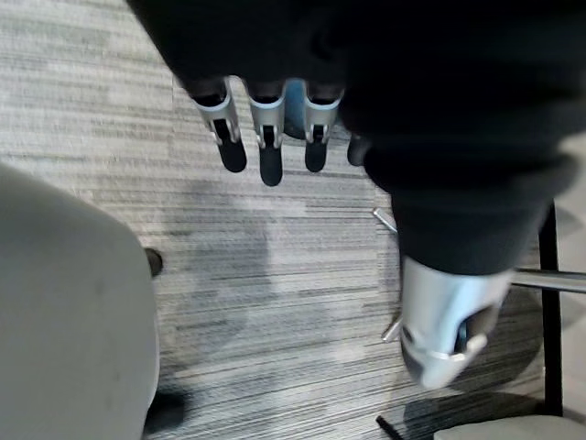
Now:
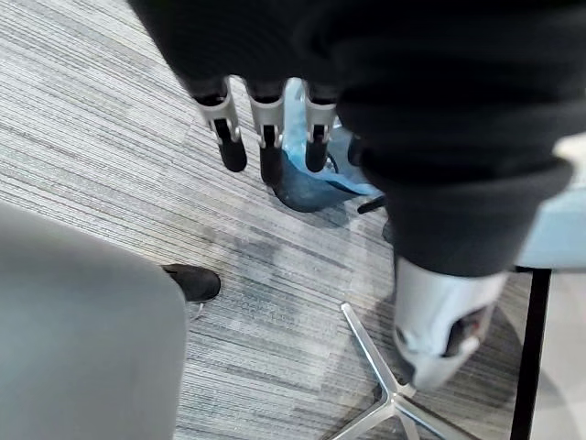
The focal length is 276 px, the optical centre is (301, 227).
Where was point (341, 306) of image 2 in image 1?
[374, 212]
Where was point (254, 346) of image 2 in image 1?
[315, 269]
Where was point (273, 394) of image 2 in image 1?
[344, 300]
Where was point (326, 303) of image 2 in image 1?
[361, 214]
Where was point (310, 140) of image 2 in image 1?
on the gripper
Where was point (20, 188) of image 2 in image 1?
hidden
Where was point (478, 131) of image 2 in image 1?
on the gripper
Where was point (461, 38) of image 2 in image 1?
on the gripper
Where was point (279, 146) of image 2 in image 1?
on the gripper
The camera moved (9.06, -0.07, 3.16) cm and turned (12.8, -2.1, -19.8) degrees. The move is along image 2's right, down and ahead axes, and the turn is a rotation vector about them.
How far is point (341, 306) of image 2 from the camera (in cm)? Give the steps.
Match in image 1: (374, 212)
Lens distortion: small
Without the rotation = (374, 212) rotated by (-12.8, 2.1, 19.8) degrees = (377, 302)
Disparity in x = 377 - 341 = 36 px
Pixels from centre = 377 - 301 = 76 px
Depth = (focal length · move right - pixels from centre · move ahead) / disparity = (276 · 9.06 - 76 · 3.16) / 36 = (2500.56 - 240.16) / 36 = 2260.4 / 36 = 62.8 cm
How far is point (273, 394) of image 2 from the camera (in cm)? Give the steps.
Match in image 1: (344, 300)
Lens distortion: small
Without the rotation = (344, 300) rotated by (-12.8, 2.1, 19.8) degrees = (317, 384)
Disparity in x = 317 - 273 = 44 px
Pixels from centre = 317 - 301 = 16 px
Depth = (focal length · move right - pixels from centre · move ahead) / disparity = (276 · 9.06 - 16 · 3.16) / 44 = (2500.56 - 50.56) / 44 = 2450 / 44 = 55.7 cm
